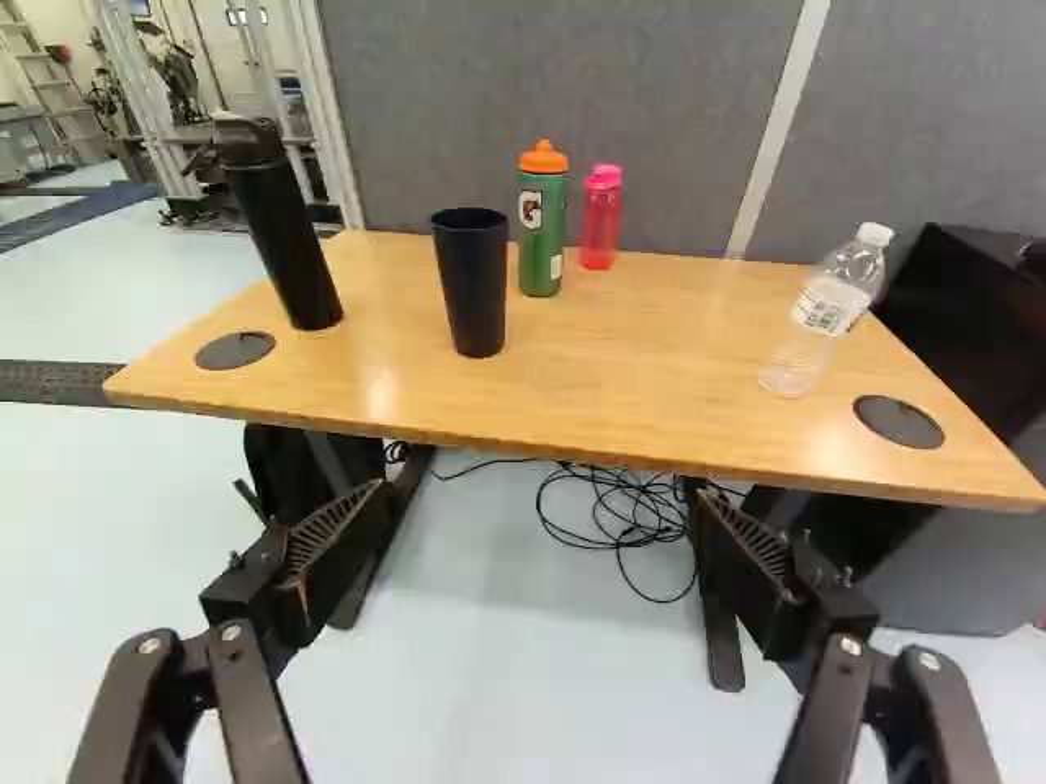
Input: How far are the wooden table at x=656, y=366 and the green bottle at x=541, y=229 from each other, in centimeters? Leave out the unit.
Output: 27.7
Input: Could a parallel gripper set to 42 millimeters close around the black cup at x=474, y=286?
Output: nope
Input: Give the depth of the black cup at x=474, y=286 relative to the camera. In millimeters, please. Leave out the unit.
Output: 458
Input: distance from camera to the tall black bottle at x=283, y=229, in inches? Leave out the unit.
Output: 18.9
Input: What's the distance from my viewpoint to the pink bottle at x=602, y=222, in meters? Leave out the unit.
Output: 0.711
